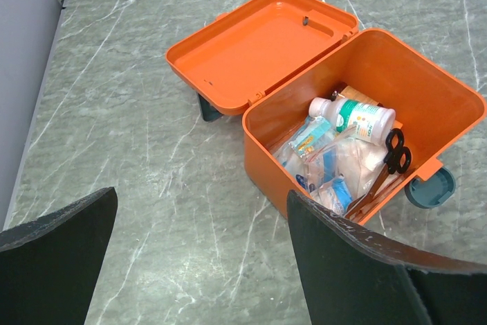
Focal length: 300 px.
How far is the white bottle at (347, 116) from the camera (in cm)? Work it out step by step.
True size ≈ 10.2 cm
Opposite edges: (309, 107), (391, 128)
Size in the image = √((391 - 309)² + (128 - 107)²) = 85 px
Distance from the camera = focal length · true size / size in the image = 300 · 10.2 / 85 = 36.0 cm
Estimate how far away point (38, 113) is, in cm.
49.1
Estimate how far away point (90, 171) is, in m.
0.44
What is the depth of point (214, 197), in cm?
41.0
